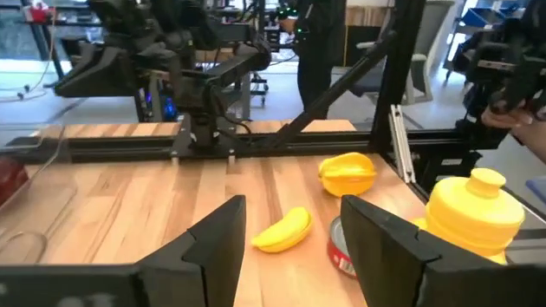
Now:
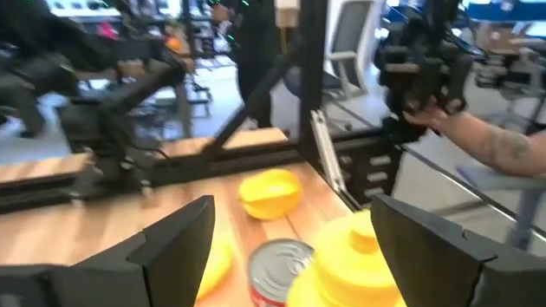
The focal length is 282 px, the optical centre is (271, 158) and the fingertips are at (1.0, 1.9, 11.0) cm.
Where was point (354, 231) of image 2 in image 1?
[476, 179]
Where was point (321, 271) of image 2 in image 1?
[434, 206]
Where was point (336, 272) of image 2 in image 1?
[452, 205]
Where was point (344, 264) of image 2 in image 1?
[460, 202]
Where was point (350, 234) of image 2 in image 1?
[469, 182]
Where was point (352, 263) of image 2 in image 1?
[470, 203]
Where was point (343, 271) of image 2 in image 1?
[459, 206]
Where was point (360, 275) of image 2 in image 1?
[478, 212]
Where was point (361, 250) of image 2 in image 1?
[481, 195]
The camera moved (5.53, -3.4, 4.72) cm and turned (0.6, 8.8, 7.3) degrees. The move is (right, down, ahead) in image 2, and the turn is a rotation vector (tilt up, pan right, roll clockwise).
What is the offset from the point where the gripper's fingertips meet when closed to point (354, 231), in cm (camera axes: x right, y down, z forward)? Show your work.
Same point in image 1: (476, 179)
Lens distortion: small
Without the rotation = (476, 179) rotated by (-0.6, -8.8, -7.3) degrees = (417, 159)
Shift in y = 159 - 231 = -72 px
Pixels from centre = 159 - 158 = 1 px
Depth = (focal length × move down - pixels from centre × move ahead) / shift = (282 × (-3.4) - 1 × 4.72) / (-72) = (-958.8 - 4.72) / (-72) = -963.52 / (-72) = 13.4 cm
Right of the camera = (x - centre x) × depth / focal length = (354 - 271) × 13.4 / 282 = 3.9 cm
Down from the camera = (y - centre y) × depth / focal length = (231 - 158) × 13.4 / 282 = 3.5 cm
Offset = (right, down, depth) - fingertips = (3.9, 3.5, 13.4) - (1.0, 1.9, 11.0) = (2.9, 1.6, 2.4) cm
Would closing now pinch that exact spot? no
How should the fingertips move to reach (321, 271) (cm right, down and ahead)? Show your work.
Same point in image 1: (434, 206)
Lens distortion: small
Without the rotation = (434, 206) rotated by (-0.6, -8.8, -7.3) degrees = (385, 188)
Shift in y = 188 - 271 = -83 px
Pixels from centre = 188 - 158 = 30 px
Depth = (focal length × move down - pixels from centre × move ahead) / shift = (282 × (-3.4) - 30 × 4.72) / (-83) = (-958.8 - 141.6) / (-83) = -1100.4 / (-83) = 13.3 cm
Right of the camera = (x - centre x) × depth / focal length = (321 - 271) × 13.3 / 282 = 2.4 cm
Down from the camera = (y - centre y) × depth / focal length = (271 - 158) × 13.3 / 282 = 5.3 cm
Offset = (right, down, depth) - fingertips = (2.4, 5.3, 13.3) - (1.0, 1.9, 11.0) = (1.4, 3.4, 2.3) cm
Would closing now pinch that exact spot? no
